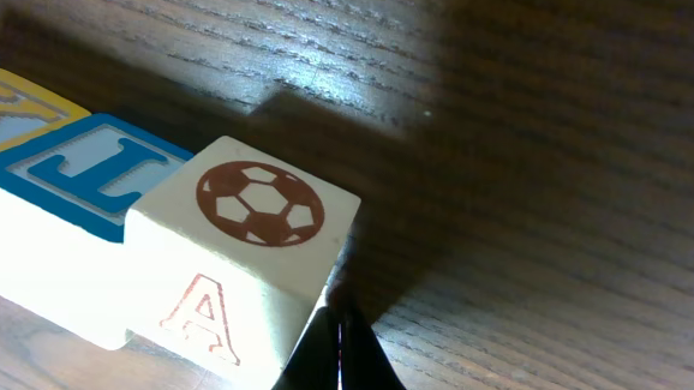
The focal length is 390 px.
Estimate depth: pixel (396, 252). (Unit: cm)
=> Around 8.2 cm.
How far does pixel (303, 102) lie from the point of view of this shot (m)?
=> It's roughly 0.071 m from the lens.
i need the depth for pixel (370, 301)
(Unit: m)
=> 0.091 m, roughly.
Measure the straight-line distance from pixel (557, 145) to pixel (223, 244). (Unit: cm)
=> Looks like 5.5 cm.
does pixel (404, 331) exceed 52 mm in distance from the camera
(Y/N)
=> Y.
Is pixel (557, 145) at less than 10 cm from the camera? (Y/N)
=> Y.
